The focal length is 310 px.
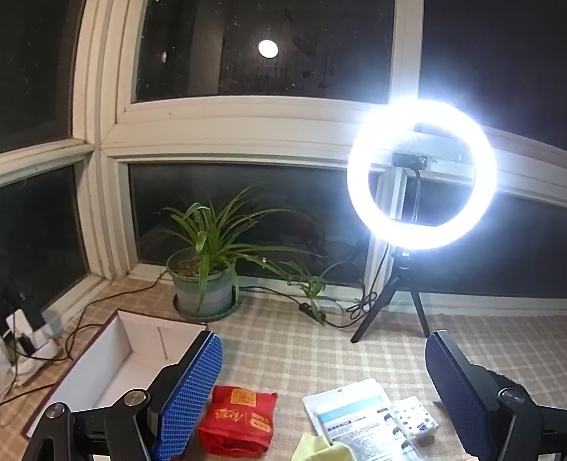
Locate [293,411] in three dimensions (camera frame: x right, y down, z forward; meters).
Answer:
(0.009, 0.280, 0.424)

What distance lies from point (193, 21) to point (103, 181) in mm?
442

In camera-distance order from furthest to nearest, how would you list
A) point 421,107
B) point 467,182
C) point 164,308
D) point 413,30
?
point 164,308 > point 467,182 > point 413,30 > point 421,107

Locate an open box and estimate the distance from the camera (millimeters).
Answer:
(130, 359), 504 millimeters

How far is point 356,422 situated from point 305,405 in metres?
0.092

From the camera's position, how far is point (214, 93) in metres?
0.615

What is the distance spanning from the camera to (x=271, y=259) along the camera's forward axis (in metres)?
0.683

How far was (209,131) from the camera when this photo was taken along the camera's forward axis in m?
0.619

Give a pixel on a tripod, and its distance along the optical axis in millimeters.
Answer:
(402, 281), 558 millimeters

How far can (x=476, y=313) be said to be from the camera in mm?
660

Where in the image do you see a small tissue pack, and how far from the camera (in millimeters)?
(414, 417), 366 millimeters

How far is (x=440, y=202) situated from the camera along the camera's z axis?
615 mm

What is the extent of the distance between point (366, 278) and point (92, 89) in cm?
82.7

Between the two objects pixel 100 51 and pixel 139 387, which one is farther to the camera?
pixel 100 51

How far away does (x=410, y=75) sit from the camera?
0.521 meters

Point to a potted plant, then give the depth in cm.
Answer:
(203,277), 52.6 cm

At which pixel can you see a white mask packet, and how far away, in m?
(380, 450), 0.323 m

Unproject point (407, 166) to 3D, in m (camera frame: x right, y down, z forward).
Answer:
(0.233, -0.125, 0.546)

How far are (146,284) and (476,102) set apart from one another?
924 millimetres

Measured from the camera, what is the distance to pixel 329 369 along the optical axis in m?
0.513

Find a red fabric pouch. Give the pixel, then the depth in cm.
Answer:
[238,425], 35.4 cm

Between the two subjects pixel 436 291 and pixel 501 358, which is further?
pixel 436 291

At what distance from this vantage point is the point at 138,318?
1.599ft
